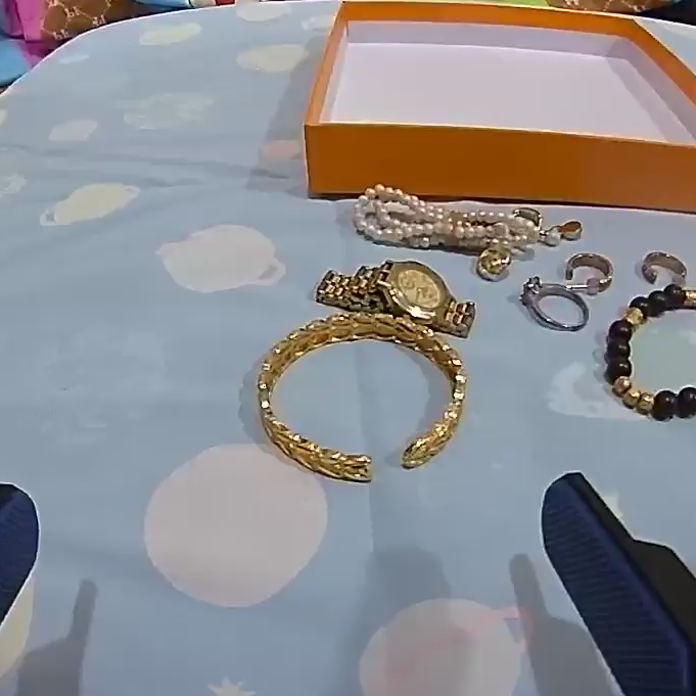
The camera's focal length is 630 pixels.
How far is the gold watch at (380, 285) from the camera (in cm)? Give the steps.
Actual span: about 5.2 cm
Edge pixels: (328, 273), (475, 308)
Span in the image = sqrt((475 - 328)^2 + (308 - 273)^2) = 151 px
Distance from the camera = focal length * actual span / span in the image = 630 * 5.2 / 151 = 21.7 cm
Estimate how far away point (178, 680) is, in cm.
12.2
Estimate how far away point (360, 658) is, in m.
0.123
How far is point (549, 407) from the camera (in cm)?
16.9
